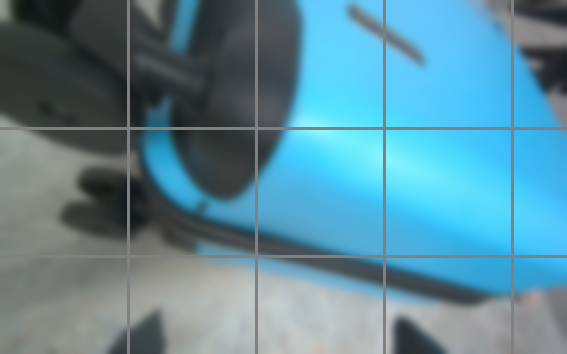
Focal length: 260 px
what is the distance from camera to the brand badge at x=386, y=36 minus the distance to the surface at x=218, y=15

4.7 cm.

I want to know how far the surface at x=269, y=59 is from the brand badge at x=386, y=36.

8.9 cm.

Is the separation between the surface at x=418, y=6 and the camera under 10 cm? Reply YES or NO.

NO.

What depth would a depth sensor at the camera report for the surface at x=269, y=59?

9.7 cm.

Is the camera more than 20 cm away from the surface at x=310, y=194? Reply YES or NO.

NO.

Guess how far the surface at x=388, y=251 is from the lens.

16.7 cm.

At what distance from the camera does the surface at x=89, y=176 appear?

23.0 cm.

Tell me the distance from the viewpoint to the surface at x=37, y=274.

21.1 cm.

